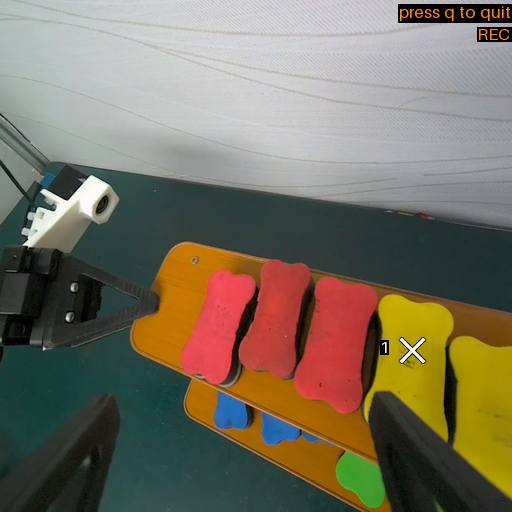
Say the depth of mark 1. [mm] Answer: 156 millimeters
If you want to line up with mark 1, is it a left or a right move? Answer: right
